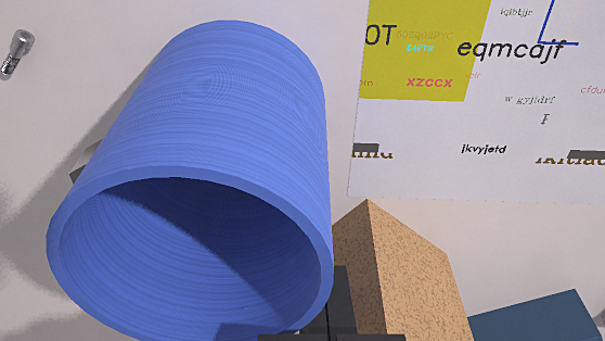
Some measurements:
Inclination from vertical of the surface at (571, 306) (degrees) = 0
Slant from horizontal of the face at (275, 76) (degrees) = 90
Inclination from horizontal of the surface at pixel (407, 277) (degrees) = 90
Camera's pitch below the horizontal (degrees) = 51
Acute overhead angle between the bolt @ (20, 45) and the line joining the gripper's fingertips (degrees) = 50
